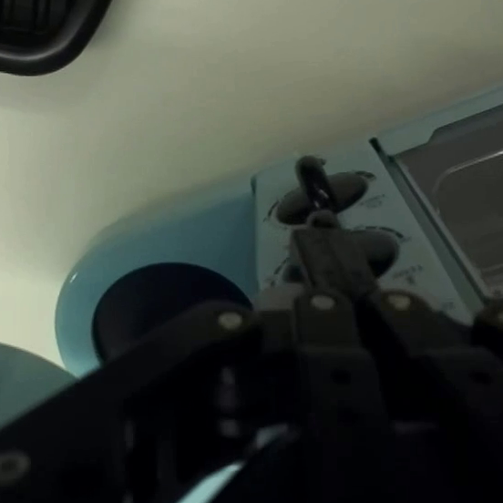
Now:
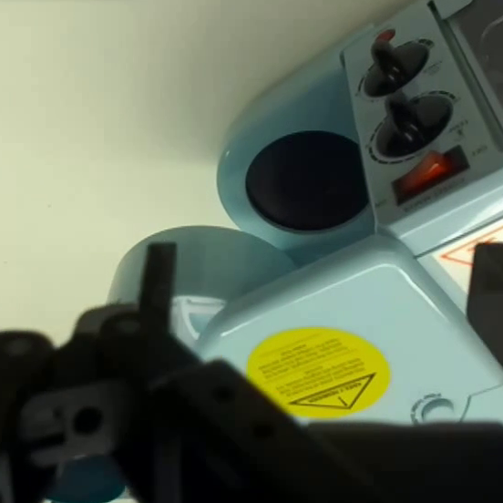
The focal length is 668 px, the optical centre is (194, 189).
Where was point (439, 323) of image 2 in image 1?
out of view
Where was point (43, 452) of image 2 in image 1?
on the gripper
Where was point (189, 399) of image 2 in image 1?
on the gripper
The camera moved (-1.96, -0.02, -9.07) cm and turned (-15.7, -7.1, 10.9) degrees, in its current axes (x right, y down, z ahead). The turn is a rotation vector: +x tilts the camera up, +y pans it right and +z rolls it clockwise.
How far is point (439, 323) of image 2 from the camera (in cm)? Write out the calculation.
Match in image 1: out of view, so can't triangulate
Depth ≈ 22.1 cm
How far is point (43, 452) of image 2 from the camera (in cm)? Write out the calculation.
Match in image 1: it moves with the camera, so can't triangulate
Depth ≈ 11.6 cm
